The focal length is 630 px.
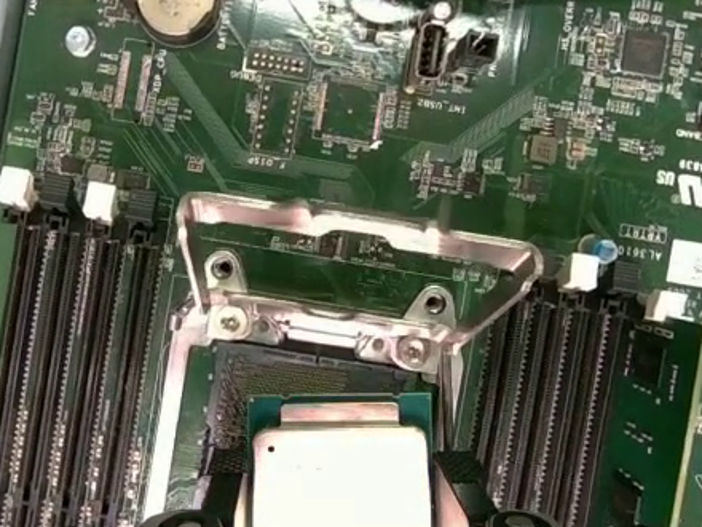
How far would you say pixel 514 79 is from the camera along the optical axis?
16.7cm

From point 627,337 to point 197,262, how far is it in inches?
4.37

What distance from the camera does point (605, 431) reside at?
0.554 ft

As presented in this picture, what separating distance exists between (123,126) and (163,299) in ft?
0.152

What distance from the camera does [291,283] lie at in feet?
0.541

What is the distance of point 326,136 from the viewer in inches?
6.43

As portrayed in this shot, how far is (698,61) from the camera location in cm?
17.0

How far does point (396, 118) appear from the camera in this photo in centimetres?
16.5

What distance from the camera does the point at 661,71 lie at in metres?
0.169

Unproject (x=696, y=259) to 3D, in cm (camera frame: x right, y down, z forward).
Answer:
(9.1, -0.1, 17.3)

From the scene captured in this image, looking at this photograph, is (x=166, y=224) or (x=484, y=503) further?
(x=166, y=224)

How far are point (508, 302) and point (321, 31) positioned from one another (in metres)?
0.086

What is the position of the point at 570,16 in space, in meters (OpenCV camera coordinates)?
(0.058, -0.065, 0.167)

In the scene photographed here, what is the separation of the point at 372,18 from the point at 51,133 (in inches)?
3.51

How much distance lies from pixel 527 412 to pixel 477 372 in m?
0.016

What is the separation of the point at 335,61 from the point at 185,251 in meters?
0.063

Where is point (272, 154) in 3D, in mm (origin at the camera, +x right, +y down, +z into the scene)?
(-21, -29, 162)

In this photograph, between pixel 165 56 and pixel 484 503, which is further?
pixel 165 56

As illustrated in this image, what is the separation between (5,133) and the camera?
156 millimetres

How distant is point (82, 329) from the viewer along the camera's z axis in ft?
0.523
